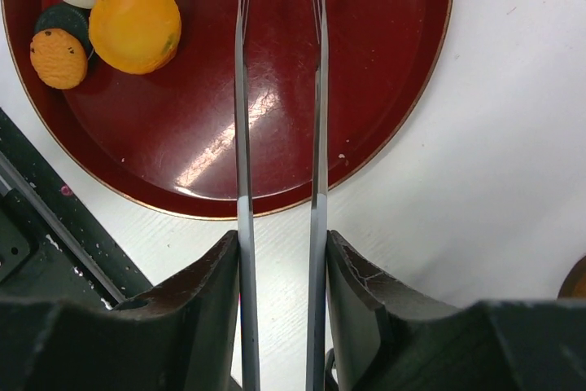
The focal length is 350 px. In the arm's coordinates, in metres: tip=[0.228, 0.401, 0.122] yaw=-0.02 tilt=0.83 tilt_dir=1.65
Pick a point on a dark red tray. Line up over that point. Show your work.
Dark red tray: pixel (140, 126)
Spot straight below the gripper: (301, 209)
Gap right in the image ≈ -0.121 m
Gap up in the image ≈ 0.063 m
Image right, in the arm's axes = (cos(yaw), sin(yaw)) = (cos(-0.02), sin(-0.02)) = (1.000, -0.020)
Image up, in the arm's axes = (-sin(yaw), cos(yaw)) = (0.020, 1.000)
Move = gap right × image right + gap up × image up = -0.121 × (1.000, -0.020) + 0.063 × (0.020, 1.000) = (-0.120, 0.065) m
Target = tip + move = (0.228, 0.401) + (-0.120, 0.065) = (0.108, 0.466) m
Length of the move = √((-0.120)² + 0.065²) = 0.136 m
Already lined up (within 0.02 m)? 0.136 ≥ 0.02, so no
